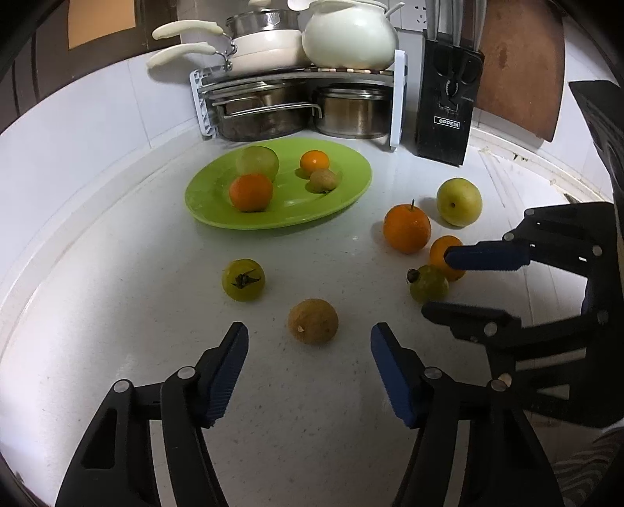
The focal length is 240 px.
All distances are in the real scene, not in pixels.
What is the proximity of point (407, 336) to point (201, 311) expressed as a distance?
0.145 m

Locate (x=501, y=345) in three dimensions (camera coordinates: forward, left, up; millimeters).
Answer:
(76, -84, -36)

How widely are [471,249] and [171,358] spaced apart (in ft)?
0.683

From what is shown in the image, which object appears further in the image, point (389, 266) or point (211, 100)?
point (211, 100)

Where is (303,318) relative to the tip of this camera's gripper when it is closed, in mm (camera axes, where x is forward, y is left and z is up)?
(0, 3, 5)

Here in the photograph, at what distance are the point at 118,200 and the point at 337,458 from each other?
0.461 meters

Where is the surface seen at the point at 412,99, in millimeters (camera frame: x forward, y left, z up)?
(400, -228, 363)

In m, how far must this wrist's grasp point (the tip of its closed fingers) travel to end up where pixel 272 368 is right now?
0.035

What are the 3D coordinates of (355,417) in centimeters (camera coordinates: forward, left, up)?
(11.0, -2.5, -8.3)

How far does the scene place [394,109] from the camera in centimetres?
27.2

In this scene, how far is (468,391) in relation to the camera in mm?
60

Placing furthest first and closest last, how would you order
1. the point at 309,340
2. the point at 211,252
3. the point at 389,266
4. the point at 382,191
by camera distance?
the point at 382,191
the point at 211,252
the point at 389,266
the point at 309,340

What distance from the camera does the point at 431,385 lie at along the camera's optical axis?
0.064 metres

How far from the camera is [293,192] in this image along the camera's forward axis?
251 mm

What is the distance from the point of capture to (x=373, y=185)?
264 mm

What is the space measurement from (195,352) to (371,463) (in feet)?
0.419

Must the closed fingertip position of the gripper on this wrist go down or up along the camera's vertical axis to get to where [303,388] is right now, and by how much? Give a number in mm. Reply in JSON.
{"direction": "down", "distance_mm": 36}

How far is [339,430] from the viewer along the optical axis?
0.347 ft

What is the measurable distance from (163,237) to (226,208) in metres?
0.078

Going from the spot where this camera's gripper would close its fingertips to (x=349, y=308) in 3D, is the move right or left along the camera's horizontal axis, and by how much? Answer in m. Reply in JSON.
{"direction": "right", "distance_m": 0.027}

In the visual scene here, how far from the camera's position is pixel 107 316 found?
0.518 ft

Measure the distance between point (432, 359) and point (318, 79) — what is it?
48.9 cm

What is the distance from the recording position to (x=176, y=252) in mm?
207

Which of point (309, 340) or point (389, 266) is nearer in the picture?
point (309, 340)

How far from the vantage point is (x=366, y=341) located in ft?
0.463

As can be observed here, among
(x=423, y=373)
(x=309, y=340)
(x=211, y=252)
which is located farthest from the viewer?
(x=211, y=252)
